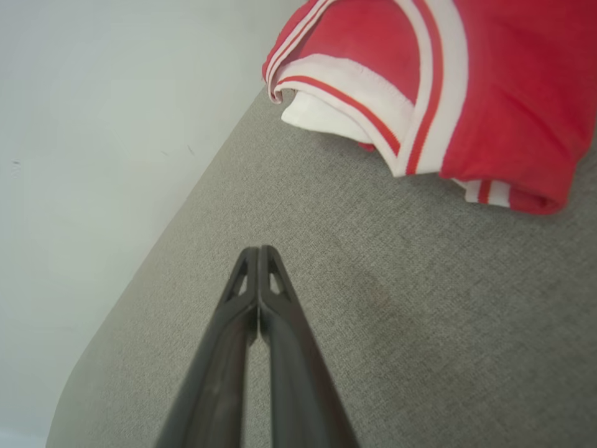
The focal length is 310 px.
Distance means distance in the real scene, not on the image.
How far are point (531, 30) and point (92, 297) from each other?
689 millimetres

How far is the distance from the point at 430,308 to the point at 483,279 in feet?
0.066

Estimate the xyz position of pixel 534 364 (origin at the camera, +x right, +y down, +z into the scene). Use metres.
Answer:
(0.069, 0.041, 0.094)

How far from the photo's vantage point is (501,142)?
0.287 feet

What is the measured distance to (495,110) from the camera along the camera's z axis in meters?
0.089

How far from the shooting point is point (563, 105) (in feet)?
0.279

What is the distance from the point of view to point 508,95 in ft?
0.290

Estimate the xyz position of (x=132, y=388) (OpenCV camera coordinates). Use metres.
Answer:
(-0.135, 0.135, 0.237)

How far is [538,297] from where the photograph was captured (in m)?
0.098

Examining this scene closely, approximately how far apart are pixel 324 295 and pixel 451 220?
6.3 cm

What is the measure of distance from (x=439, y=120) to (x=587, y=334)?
0.073m

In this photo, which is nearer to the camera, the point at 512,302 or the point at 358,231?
the point at 512,302

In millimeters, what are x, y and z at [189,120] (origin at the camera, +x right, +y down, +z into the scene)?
(-156, -150, 429)

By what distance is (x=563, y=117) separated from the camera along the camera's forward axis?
0.085 metres

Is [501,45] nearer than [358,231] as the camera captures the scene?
Yes

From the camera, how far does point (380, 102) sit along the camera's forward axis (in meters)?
0.116

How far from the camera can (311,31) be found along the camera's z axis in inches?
6.30

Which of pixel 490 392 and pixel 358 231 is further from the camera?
pixel 358 231

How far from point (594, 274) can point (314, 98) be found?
0.120 meters

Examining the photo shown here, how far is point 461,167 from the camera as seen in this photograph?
0.299 feet

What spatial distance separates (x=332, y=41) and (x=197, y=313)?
0.187m
